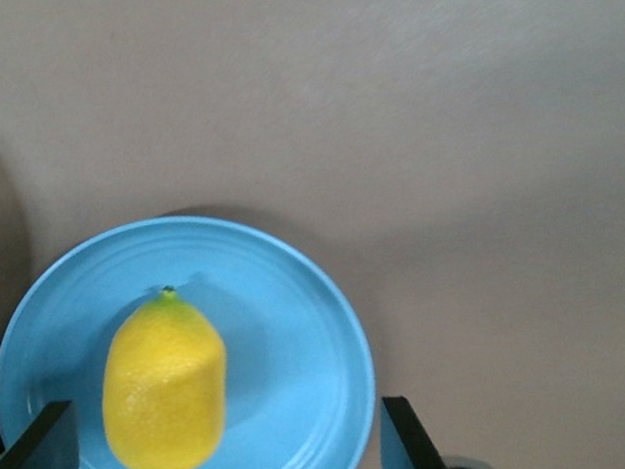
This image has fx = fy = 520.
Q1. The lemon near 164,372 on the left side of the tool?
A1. yes

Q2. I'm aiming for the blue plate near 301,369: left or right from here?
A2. right

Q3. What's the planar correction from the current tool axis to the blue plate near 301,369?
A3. 3.2 cm right, 3.7 cm down

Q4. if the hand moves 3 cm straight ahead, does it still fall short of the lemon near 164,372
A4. yes

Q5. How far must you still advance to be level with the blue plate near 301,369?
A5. 11.6 cm

